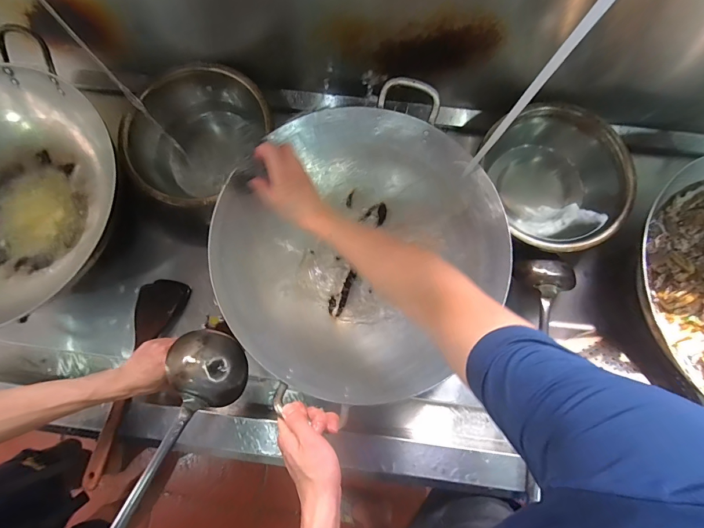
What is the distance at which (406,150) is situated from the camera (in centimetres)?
68.1

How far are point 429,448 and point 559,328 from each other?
356 millimetres

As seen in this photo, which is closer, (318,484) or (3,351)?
(318,484)

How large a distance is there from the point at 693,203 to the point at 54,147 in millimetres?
1259

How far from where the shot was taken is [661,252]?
2.103 feet

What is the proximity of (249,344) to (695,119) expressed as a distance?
141.0 centimetres

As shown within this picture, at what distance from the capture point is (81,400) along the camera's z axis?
545 mm

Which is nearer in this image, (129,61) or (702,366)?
(702,366)

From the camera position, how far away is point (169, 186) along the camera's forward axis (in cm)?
74.2

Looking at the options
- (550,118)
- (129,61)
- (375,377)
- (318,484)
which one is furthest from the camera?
(129,61)

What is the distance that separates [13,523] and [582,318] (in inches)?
44.28

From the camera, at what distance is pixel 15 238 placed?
2.341 feet

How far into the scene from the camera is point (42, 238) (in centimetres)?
71.4

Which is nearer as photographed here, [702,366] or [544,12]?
[702,366]

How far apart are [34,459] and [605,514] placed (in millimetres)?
1091

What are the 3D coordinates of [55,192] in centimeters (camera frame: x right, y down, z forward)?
(-61.2, -14.8, 73.4)

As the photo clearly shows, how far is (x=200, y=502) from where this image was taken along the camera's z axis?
4.468 ft

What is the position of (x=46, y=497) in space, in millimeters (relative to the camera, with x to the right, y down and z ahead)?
(-616, 470, 716)

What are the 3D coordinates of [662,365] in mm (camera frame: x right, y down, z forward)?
(571, 187, 654)

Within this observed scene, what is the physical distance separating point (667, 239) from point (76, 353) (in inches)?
46.85

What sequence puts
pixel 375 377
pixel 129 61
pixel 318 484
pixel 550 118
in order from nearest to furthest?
1. pixel 318 484
2. pixel 375 377
3. pixel 550 118
4. pixel 129 61

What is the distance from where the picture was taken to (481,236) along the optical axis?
648 millimetres

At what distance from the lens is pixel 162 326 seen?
706 mm
